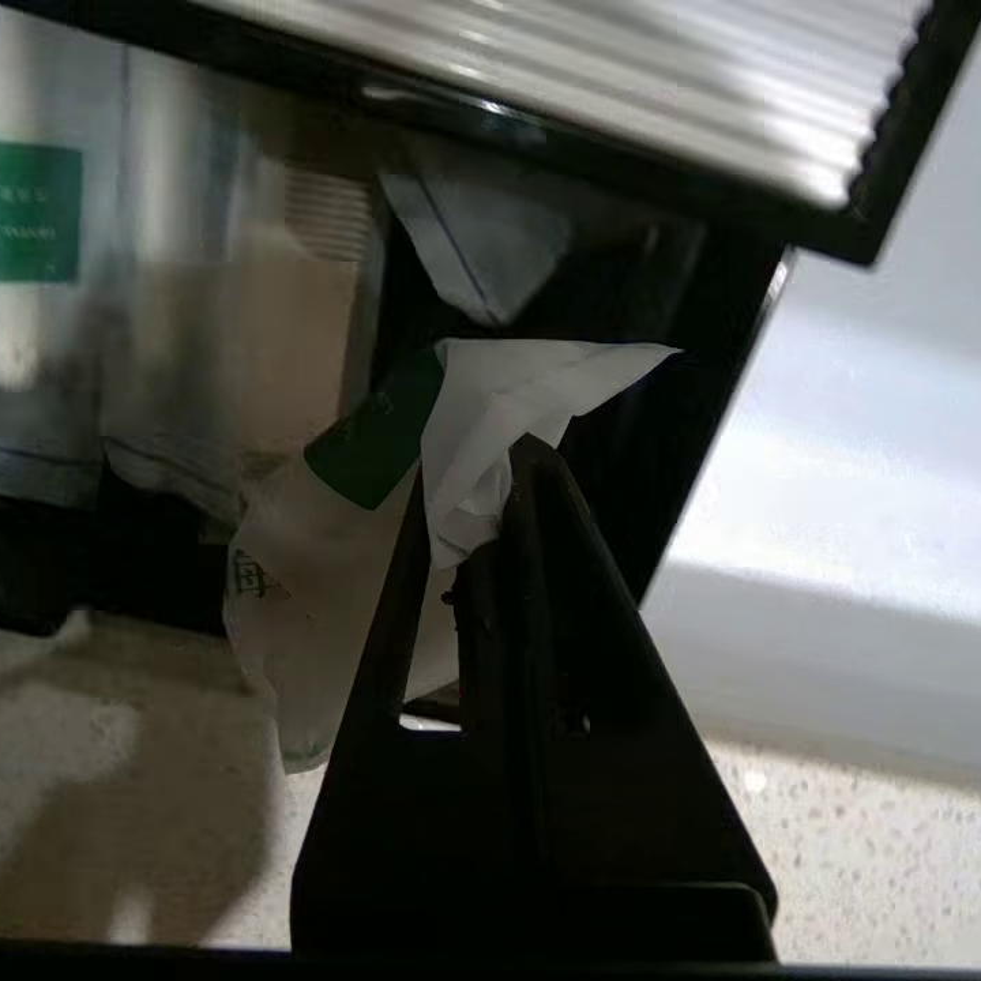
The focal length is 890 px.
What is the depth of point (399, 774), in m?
0.083
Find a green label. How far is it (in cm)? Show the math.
Position in the image: (12, 181)
Endpoints: (9, 279), (14, 143)
Apparent size = √((14 − 9)² + (279 − 143)²) = 136 px
Real size ≈ 2.6 cm
Distance from the camera = focal length × real size ÷ apparent size = 890 × 2.6 ÷ 136 = 17.0 cm
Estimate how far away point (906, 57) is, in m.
0.136
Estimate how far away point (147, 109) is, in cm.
17.5
